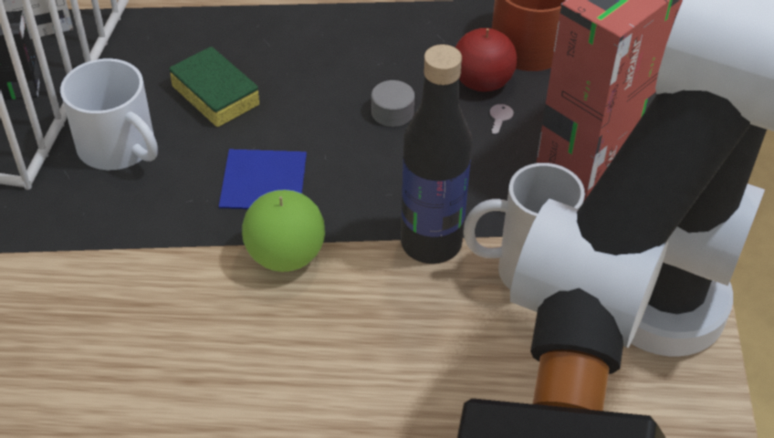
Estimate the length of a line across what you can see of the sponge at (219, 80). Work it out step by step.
Actual size: about 6.1 cm
Endpoints: (195, 106), (233, 66)
Apparent size = sqrt((233 - 195)^2 + (106 - 66)^2) = 55 px
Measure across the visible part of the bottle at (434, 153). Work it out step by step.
Actual size: about 5.8 cm
Endpoints: (404, 153), (470, 155)
Apparent size = sqrt((470 - 404)^2 + (155 - 153)^2) = 66 px
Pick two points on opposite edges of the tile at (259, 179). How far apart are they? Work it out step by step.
Actual size: about 7.9 cm
Endpoints: (224, 178), (302, 181)
Apparent size = sqrt((302 - 224)^2 + (181 - 178)^2) = 78 px
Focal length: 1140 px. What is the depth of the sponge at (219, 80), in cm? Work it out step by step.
Distance = focal length * actual size / apparent size = 1140 * 6.1 / 55 = 126.4 cm
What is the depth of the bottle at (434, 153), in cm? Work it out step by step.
Distance = focal length * actual size / apparent size = 1140 * 5.8 / 66 = 100.2 cm
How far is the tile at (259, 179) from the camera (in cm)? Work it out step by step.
Distance = focal length * actual size / apparent size = 1140 * 7.9 / 78 = 115.5 cm
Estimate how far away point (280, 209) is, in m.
1.032
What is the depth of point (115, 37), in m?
1.298
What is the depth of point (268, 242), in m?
1.027
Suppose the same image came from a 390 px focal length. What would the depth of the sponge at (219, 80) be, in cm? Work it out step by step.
Distance = focal length * actual size / apparent size = 390 * 6.1 / 55 = 43.3 cm
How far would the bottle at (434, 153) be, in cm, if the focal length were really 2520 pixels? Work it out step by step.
Distance = focal length * actual size / apparent size = 2520 * 5.8 / 66 = 221.5 cm
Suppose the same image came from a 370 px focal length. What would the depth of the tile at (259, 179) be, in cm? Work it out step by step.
Distance = focal length * actual size / apparent size = 370 * 7.9 / 78 = 37.5 cm
